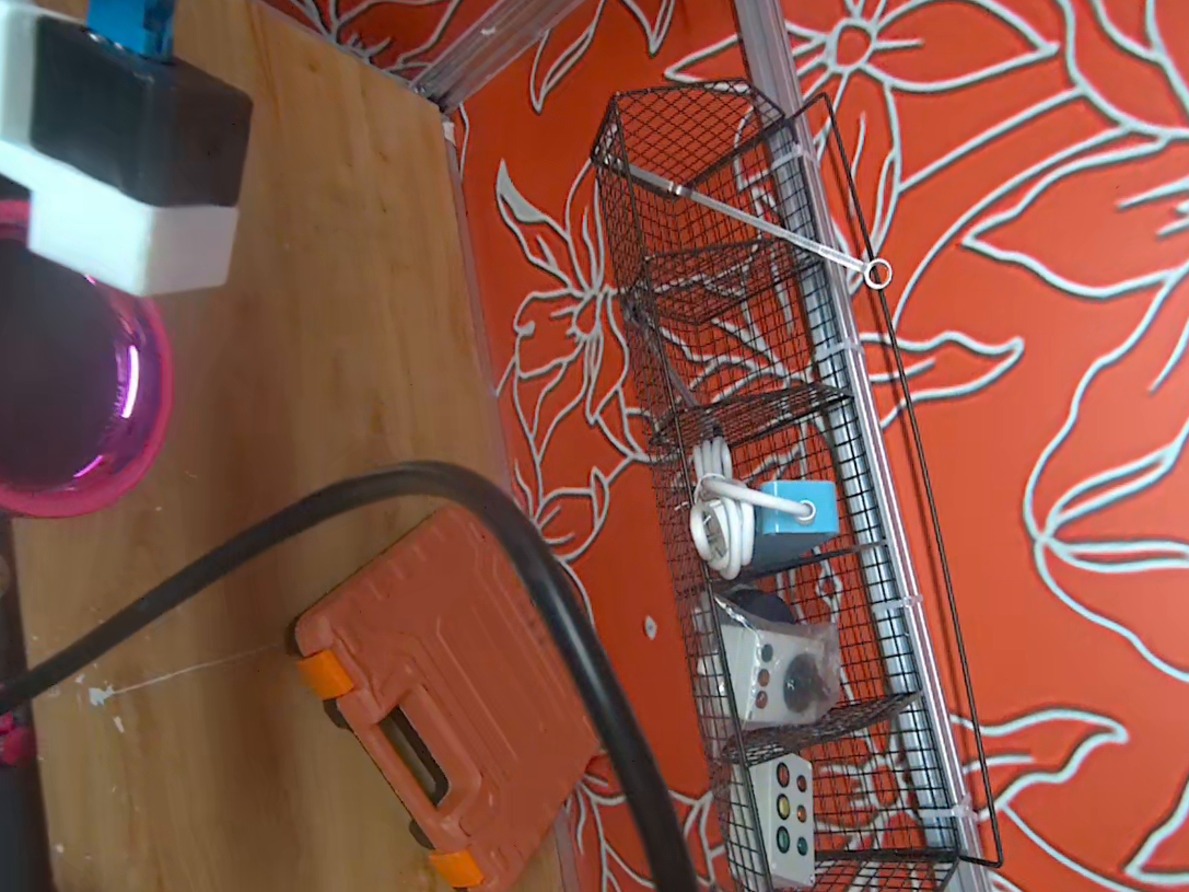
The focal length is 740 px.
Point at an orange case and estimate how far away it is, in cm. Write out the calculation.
Position in the image: (424, 638)
Edges: (368, 565), (550, 829)
Size in the image = √((550 − 368)² + (829 − 565)²) = 321 px
Physical size ≈ 26.8 cm
Distance = focal length × physical size ÷ size in the image = 740 × 26.8 ÷ 321 = 61.8 cm
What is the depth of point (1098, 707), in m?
0.536
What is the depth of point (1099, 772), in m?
0.537
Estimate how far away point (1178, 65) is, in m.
0.501
